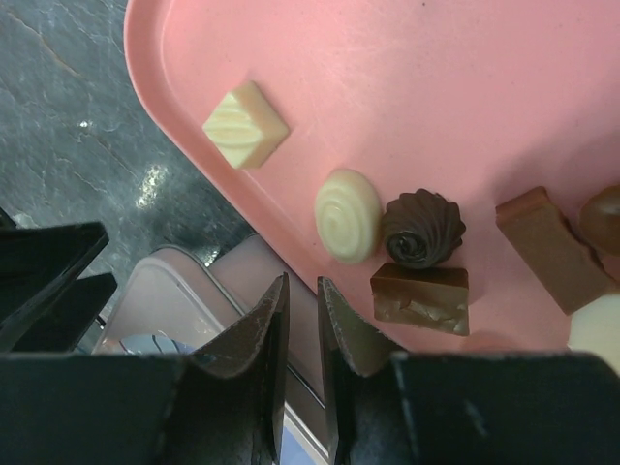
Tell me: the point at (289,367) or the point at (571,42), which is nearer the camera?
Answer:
point at (571,42)
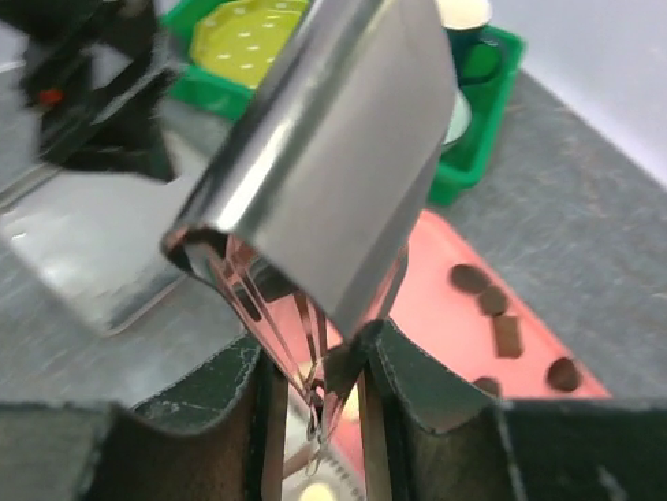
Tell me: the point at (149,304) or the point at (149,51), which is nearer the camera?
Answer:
point at (149,51)
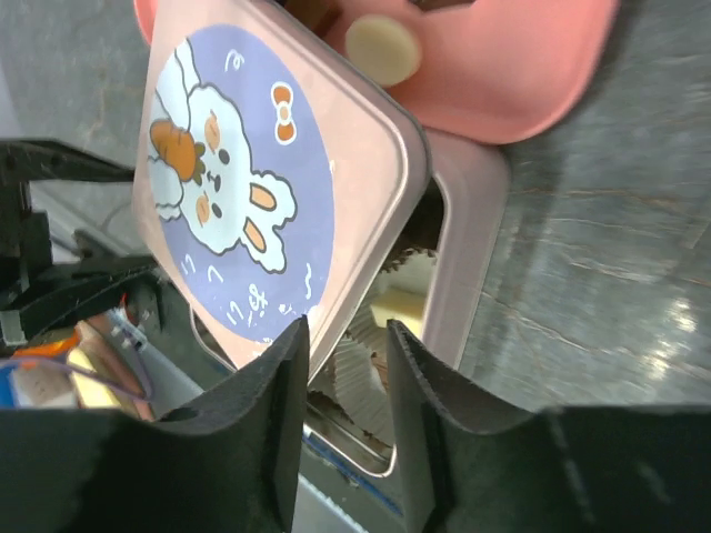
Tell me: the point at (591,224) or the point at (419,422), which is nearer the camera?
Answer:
point at (419,422)
